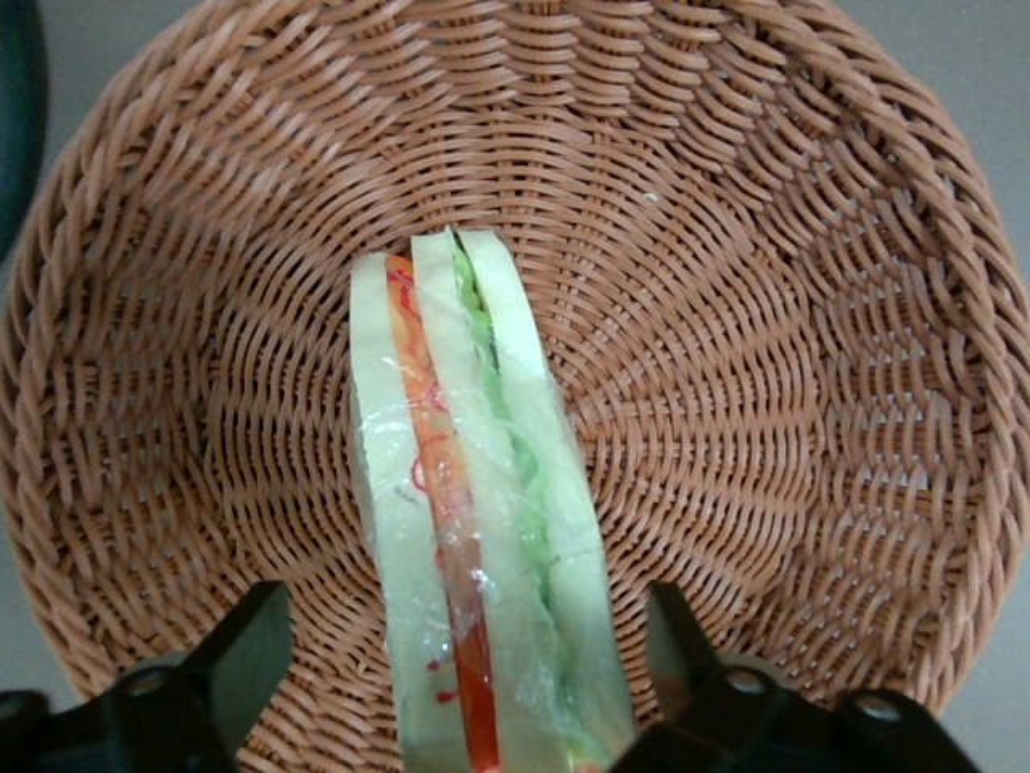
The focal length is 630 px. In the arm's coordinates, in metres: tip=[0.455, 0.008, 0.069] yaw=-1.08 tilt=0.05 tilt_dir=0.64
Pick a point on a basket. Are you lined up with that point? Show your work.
Basket: pixel (749, 224)
Where the gripper would land: (473, 594)
Gap right in the image ≈ 0.088 m
Gap up in the image ≈ 0.101 m
Image right, in the arm's axes = (cos(yaw), sin(yaw)) = (cos(-1.08), sin(-1.08)) = (0.471, -0.882)
Image up, in the arm's axes = (-sin(yaw), cos(yaw)) = (0.882, 0.471)
Move = gap right × image right + gap up × image up = 0.088 × (0.471, -0.882) + 0.101 × (0.882, 0.471) = (0.131, -0.030) m
Goal = tip + move = (0.455, 0.008) + (0.131, -0.030) = (0.586, -0.022) m
Length of the move = √(0.131² + (-0.030)²) = 0.134 m
Lined up (within 0.02 m)? 0.134 ≥ 0.02, so no
